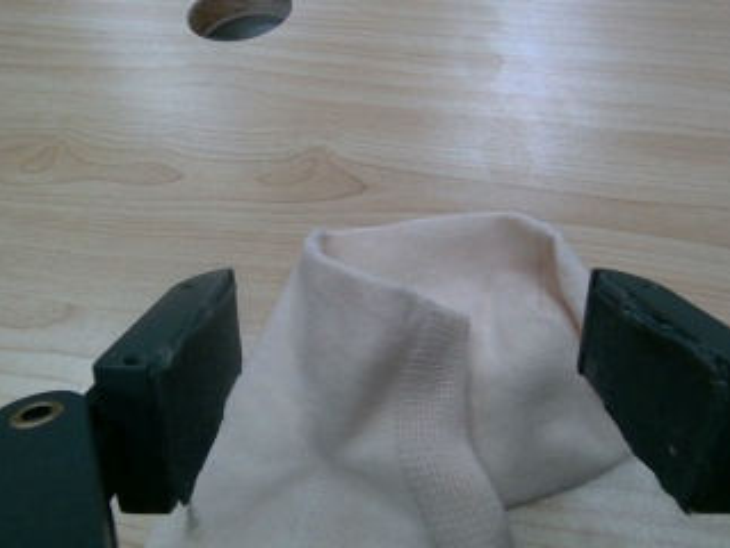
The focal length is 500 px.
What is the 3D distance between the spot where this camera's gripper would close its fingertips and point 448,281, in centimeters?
4.0

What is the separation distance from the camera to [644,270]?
14.8cm

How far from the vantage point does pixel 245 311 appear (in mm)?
150

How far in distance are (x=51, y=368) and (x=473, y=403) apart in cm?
12.1

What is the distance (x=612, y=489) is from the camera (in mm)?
117

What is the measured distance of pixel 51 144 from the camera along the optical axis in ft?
0.645

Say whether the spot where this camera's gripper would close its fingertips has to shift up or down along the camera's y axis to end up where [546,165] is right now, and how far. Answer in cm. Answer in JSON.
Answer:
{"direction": "up", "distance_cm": 4.5}

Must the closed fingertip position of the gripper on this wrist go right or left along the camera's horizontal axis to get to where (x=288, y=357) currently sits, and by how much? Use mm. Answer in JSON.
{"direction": "left", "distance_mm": 32}

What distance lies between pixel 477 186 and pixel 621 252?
0.050 m

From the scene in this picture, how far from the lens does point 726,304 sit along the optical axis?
14.0cm

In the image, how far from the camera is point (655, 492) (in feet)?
0.382

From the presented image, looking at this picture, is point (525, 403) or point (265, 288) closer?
point (525, 403)

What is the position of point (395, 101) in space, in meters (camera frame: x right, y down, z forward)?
(0.012, -0.068, 0.196)

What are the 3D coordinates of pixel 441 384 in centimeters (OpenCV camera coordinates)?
(1.9, 2.7, 12.3)

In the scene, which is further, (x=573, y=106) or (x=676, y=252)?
(x=573, y=106)

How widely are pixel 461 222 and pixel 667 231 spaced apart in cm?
6.6

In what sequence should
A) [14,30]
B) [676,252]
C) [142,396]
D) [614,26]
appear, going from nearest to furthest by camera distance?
[142,396] → [676,252] → [614,26] → [14,30]

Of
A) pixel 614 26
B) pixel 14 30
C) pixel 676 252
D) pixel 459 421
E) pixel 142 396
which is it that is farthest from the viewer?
pixel 14 30

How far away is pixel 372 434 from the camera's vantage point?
0.121 m

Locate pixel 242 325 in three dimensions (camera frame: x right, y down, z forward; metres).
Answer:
(-0.036, 0.015, 0.148)

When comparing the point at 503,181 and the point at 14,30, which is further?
the point at 14,30

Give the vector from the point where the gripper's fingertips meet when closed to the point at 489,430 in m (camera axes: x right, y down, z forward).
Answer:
(0.021, 0.033, 0.014)

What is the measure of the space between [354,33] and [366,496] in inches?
7.57

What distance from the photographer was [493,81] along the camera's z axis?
0.653 feet

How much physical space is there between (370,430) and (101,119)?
0.169 m

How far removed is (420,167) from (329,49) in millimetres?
82

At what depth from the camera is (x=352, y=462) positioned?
0.397ft
